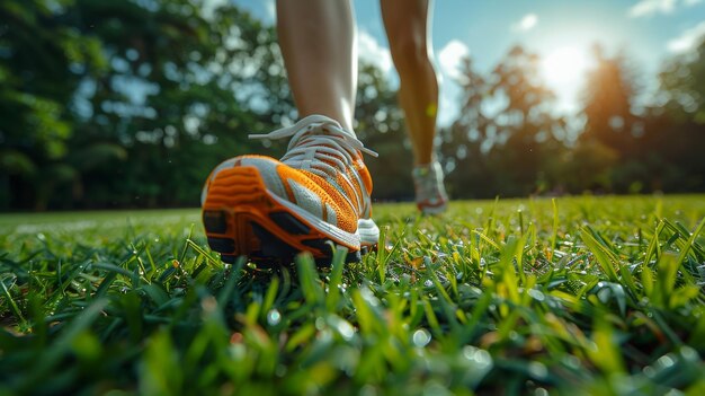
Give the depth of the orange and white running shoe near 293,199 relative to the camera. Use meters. 0.469m.
